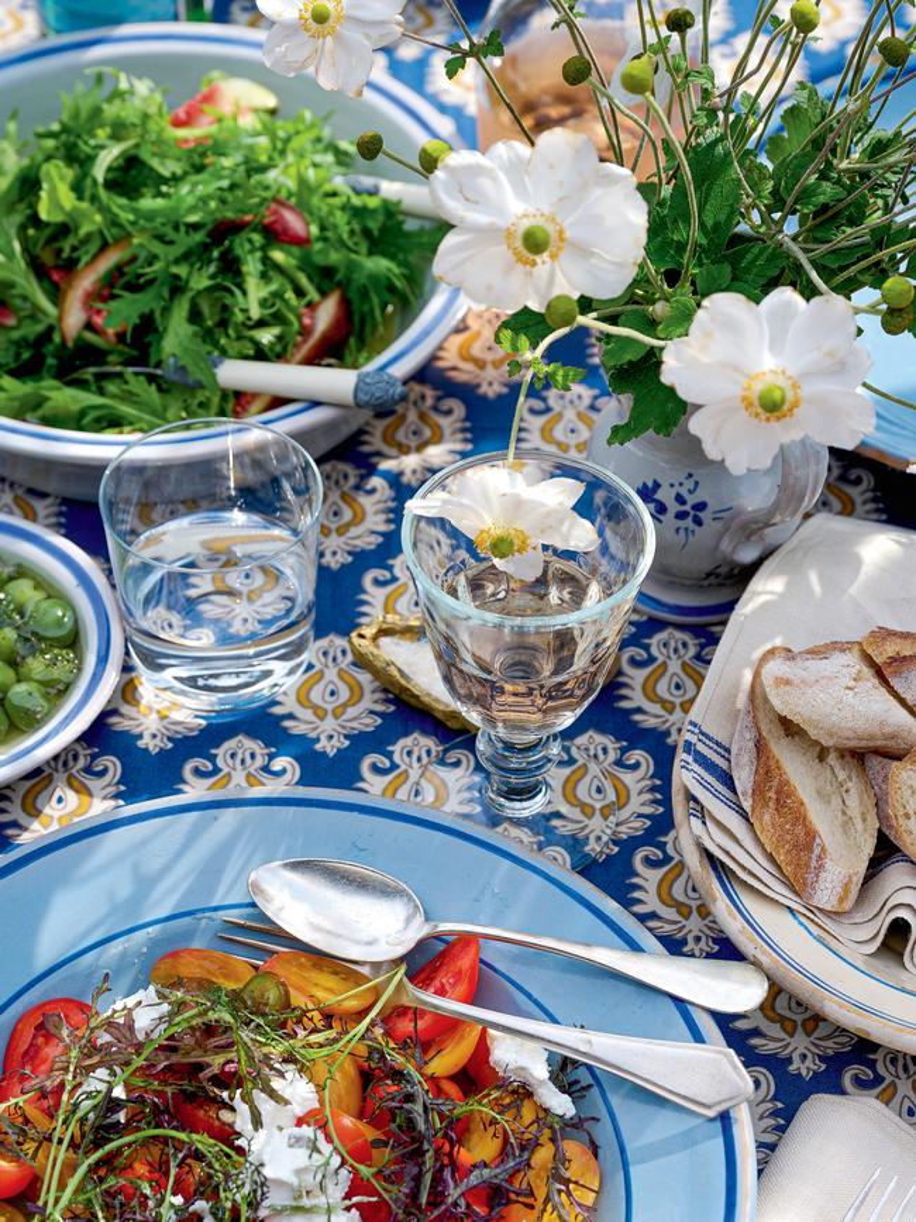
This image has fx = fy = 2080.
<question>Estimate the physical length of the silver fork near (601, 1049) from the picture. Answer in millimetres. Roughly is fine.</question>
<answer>Approx. 186 millimetres.</answer>
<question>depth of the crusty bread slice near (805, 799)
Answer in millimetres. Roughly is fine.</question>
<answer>Approx. 748 millimetres.</answer>
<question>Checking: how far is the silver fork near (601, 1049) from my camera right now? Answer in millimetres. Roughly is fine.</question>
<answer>Approx. 702 millimetres.</answer>
